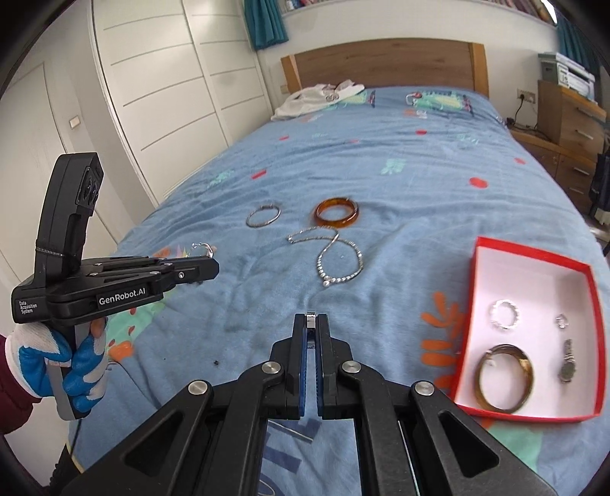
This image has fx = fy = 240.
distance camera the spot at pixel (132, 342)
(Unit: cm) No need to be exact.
30
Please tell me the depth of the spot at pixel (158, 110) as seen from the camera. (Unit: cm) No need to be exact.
93
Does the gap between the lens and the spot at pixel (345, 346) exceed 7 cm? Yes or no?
yes
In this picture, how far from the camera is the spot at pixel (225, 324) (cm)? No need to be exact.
29
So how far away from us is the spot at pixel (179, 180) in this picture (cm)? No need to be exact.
121
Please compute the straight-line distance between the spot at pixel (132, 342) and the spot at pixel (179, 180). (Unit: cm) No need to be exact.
120
